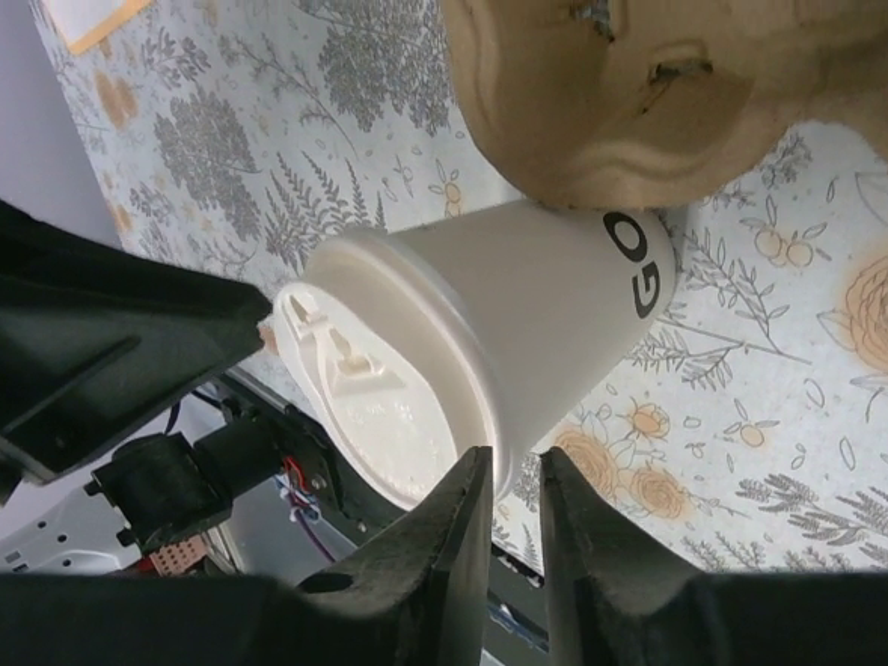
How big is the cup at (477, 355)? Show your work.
Real size ~ 11.4 cm
Opposite edges: (300, 385), (647, 327)
Size in the image = sqrt((647 - 300)**2 + (385 - 327)**2) = 352 px
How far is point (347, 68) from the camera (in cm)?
31.4
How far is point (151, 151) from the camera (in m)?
0.527
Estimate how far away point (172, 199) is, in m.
0.539
